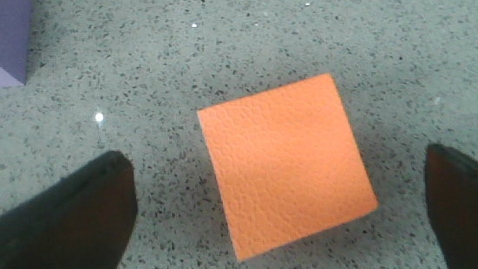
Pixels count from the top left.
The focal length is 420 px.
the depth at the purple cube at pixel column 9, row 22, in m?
0.223 m
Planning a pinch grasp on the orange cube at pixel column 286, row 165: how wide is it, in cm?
5.7 cm
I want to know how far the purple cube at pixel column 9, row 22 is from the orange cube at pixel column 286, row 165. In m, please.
0.165 m
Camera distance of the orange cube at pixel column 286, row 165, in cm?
16.9 cm
